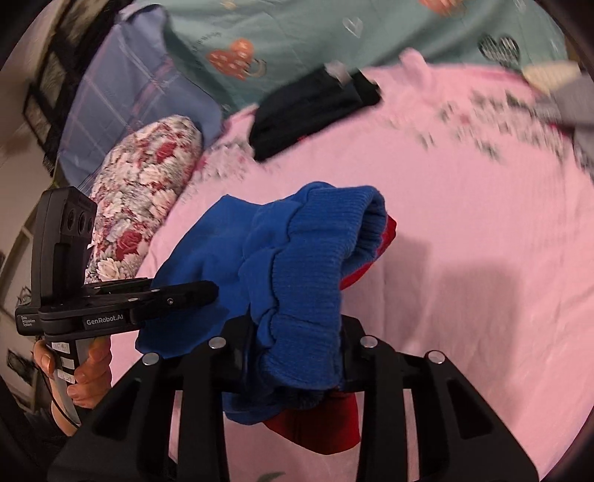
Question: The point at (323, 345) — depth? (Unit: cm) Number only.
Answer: 7.3

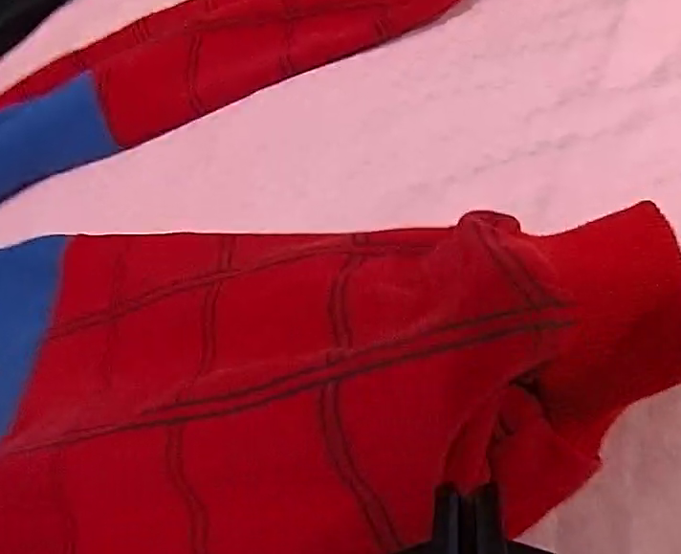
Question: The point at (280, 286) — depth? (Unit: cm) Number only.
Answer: 17.3

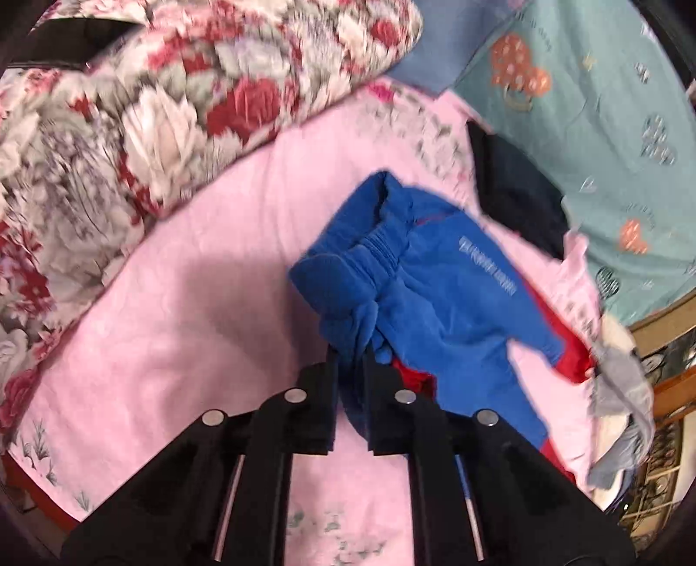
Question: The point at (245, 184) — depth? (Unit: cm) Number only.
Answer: 21.2

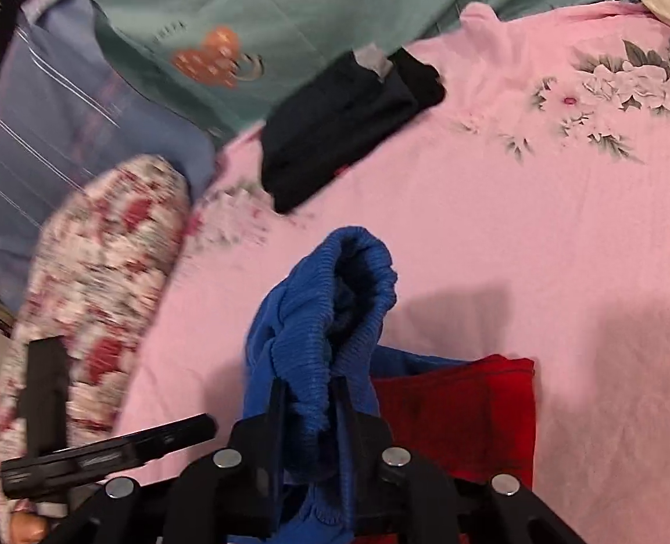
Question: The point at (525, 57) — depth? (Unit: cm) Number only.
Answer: 34.4

